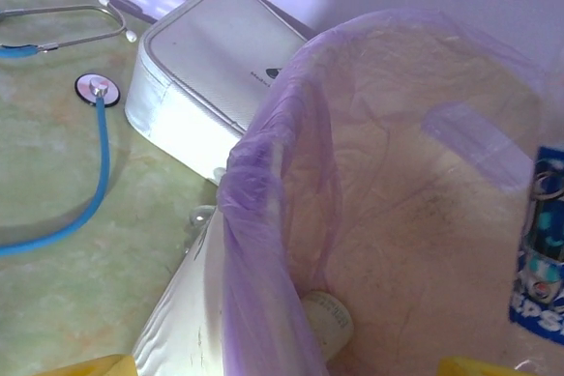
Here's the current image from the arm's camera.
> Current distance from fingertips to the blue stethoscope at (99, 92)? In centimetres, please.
42.1 cm from the fingertips.
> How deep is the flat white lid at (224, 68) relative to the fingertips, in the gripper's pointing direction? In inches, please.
Around 14.7 in to go.
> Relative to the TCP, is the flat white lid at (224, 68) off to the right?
No.
